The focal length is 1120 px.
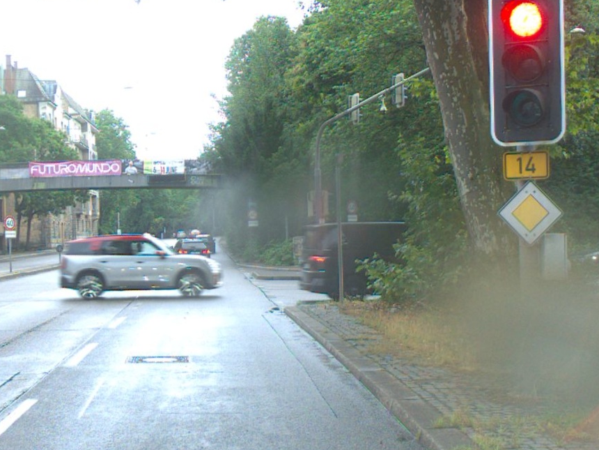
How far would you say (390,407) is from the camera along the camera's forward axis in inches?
403

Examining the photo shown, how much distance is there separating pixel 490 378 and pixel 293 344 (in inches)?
206

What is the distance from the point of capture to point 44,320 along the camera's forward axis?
71.0ft

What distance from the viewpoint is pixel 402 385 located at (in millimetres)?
10868

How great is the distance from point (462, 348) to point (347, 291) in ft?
44.2

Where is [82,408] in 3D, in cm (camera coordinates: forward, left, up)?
(1027, 200, -162)

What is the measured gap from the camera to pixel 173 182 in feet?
244

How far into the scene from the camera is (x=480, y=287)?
22.1 meters

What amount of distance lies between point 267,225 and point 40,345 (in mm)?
45997

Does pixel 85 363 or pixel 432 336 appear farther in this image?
pixel 432 336

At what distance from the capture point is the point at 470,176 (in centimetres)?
2276

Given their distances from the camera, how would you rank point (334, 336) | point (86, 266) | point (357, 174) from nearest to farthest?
point (334, 336) → point (86, 266) → point (357, 174)

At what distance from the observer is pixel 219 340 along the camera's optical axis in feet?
55.7

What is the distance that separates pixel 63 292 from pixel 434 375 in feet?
63.9

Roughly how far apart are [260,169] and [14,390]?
2008 inches

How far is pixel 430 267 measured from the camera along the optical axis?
21.4 m

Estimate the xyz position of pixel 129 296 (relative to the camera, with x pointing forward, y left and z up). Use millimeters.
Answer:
(30572, 4666, -1850)

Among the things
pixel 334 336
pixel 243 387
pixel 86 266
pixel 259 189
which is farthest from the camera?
pixel 259 189

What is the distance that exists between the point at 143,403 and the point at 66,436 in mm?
1722

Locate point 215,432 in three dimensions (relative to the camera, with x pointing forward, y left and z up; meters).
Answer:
(9.00, 0.68, -1.58)

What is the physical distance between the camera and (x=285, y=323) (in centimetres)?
2019

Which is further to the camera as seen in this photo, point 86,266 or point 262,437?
point 86,266

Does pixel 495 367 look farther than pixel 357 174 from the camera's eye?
No
